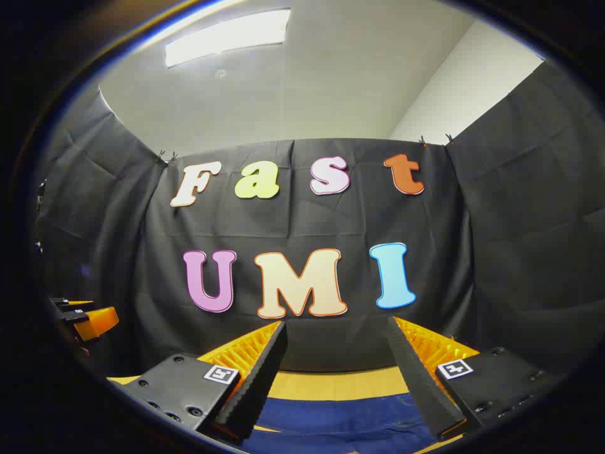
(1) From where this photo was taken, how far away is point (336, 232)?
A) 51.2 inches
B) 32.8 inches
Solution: B
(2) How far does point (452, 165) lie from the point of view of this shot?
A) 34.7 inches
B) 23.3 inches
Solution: A
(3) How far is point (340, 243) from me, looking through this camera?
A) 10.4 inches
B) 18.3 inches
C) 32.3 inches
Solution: C
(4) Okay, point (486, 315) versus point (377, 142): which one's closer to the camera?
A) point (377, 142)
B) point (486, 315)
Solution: B
